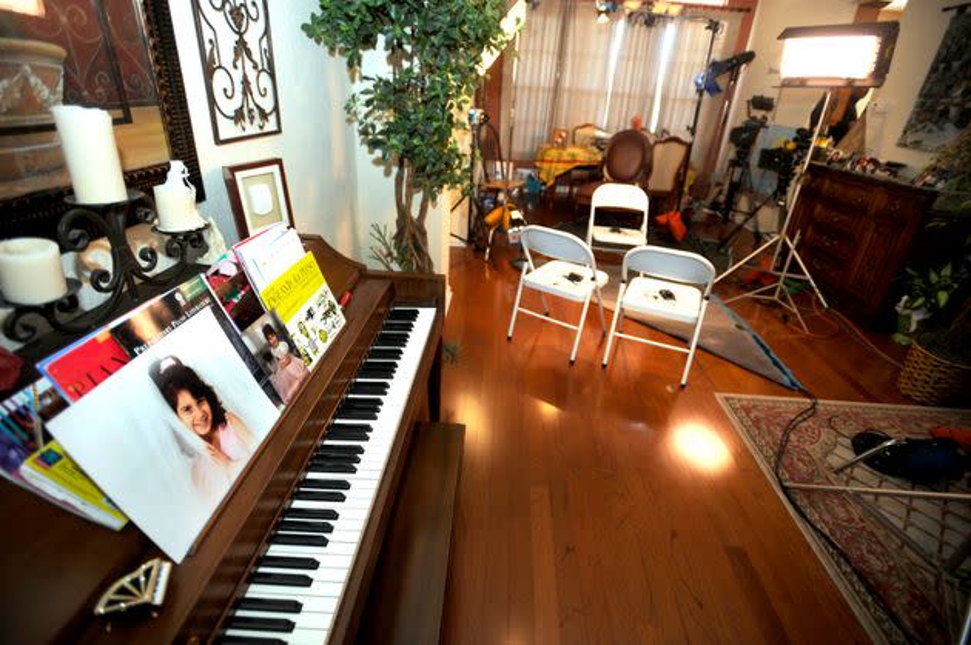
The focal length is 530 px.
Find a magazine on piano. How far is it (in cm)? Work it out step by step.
Pixel: (171, 431)
Opposite edges: (128, 514), (224, 330)
Span in pixels = √((224 − 128)² + (514 − 330)²) = 208 px
Physical span ≈ 30.1 cm
Distance from the camera = focal length × physical span ÷ span in pixels = 530 × 30.1 ÷ 208 = 76.7 cm
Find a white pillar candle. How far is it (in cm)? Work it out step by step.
Pixel: (90, 154)
Opposite edges: (73, 105), (108, 202)
Span in pixels = √((108 − 73)² + (202 − 105)²) = 103 px
Physical span ≈ 15.4 cm
Distance from the camera = focal length × physical span ÷ span in pixels = 530 × 15.4 ÷ 103 = 79.2 cm
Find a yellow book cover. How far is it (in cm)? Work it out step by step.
Pixel: (305, 308)
Opposite edges: (292, 267), (321, 356)
Span in pixels = √((321 − 292)² + (356 − 267)²) = 94 px
Physical span ≈ 20.7 cm
Distance from the camera = focal length × physical span ÷ span in pixels = 530 × 20.7 ÷ 94 = 116.7 cm
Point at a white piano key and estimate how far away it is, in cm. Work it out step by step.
Pixel: (296, 619)
Opposite edges: (235, 614), (330, 621)
Span in pixels = √((330 − 235)² + (621 − 614)²) = 95 px
Physical span ≈ 14.7 cm
Distance from the camera = focal length × physical span ÷ span in pixels = 530 × 14.7 ÷ 95 = 82.0 cm
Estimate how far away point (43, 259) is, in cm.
74.7
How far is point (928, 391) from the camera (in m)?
2.556
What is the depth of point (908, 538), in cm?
181.1
